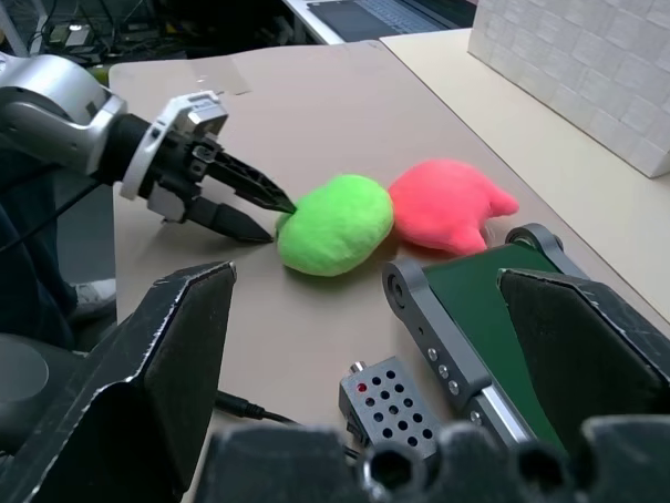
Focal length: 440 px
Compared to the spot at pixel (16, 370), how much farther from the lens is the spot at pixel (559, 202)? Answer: 10.7 centimeters
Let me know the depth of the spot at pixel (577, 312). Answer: 7.3 centimeters
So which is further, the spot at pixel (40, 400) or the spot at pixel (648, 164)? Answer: the spot at pixel (648, 164)
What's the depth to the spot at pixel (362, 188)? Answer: 33.4 centimeters
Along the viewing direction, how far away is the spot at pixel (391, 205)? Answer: 34.0 centimeters
